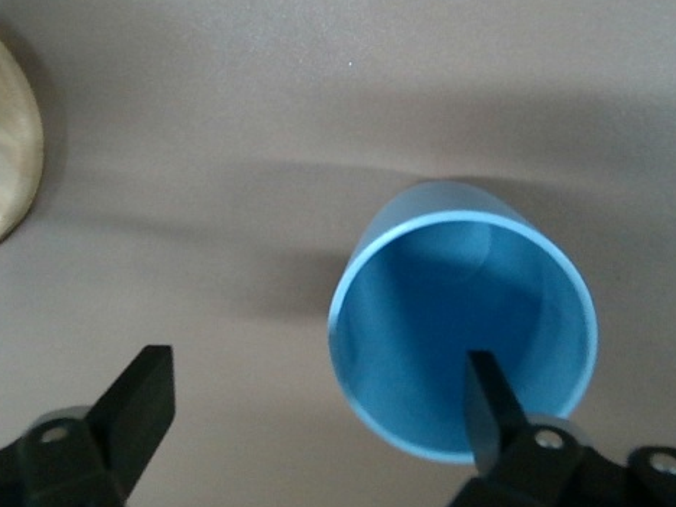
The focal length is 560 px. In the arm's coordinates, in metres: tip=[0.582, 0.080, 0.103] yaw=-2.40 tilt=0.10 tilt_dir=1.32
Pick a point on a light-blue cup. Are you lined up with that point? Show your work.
Light-blue cup: at (451, 276)
Spot straight below the gripper: (352, 271)
Offset right in the image ≈ 0.048 m
Offset up in the image ≈ -0.002 m
Image right, in the arm's axes = (cos(yaw), sin(yaw)) = (cos(-2.40), sin(-2.40)) = (-0.737, -0.675)
Image up, in the arm's axes = (-sin(yaw), cos(yaw)) = (0.675, -0.737)
Move = offset right × image right + offset up × image up = 0.048 × (-0.737, -0.675) + (-0.002) × (0.675, -0.737) = (-0.037, -0.031) m
Goal = tip + move = (0.582, 0.080) + (-0.037, -0.031) = (0.545, 0.049) m
Distance to move = √((-0.037)² + (-0.031)²) = 0.048 m
Lined up (within 0.02 m)? 0.048 ≥ 0.02, so no
